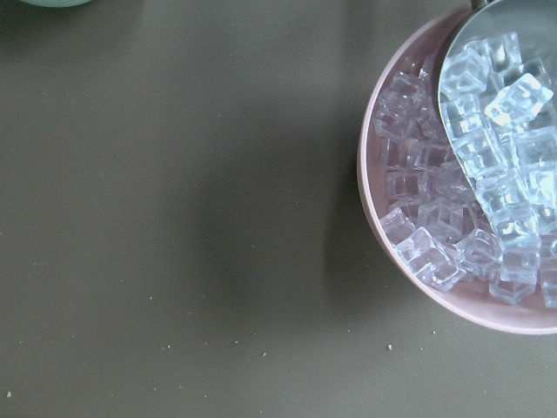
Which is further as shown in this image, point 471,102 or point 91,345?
point 91,345

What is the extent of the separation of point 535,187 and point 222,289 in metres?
0.225

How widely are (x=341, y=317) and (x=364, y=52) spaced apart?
0.713 feet

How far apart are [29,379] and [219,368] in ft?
0.468

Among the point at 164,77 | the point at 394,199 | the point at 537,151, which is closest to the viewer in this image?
the point at 537,151

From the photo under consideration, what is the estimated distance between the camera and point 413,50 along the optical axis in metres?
0.246

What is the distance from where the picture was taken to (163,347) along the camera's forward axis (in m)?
0.308

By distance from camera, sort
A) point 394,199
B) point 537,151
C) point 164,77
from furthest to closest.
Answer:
point 164,77, point 394,199, point 537,151

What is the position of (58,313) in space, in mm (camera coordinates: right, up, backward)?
(-168, -81, -306)

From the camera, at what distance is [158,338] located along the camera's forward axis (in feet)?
1.012

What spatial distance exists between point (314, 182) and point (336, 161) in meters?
0.025

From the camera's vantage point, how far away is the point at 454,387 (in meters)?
0.318

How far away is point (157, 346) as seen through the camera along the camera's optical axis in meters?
0.308

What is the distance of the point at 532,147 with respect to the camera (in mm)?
240

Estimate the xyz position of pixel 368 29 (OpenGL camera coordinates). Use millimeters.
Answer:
(75, 150, -337)

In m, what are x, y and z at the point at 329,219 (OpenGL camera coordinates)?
(0.040, -0.009, -0.323)

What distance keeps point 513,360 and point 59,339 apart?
0.355m

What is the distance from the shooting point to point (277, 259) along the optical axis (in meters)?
0.318

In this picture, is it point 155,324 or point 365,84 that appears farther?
point 365,84

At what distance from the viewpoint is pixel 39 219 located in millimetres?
310

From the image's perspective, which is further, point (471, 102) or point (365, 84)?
point (365, 84)

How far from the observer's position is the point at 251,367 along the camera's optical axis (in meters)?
0.311

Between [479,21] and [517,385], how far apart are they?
10.85 inches
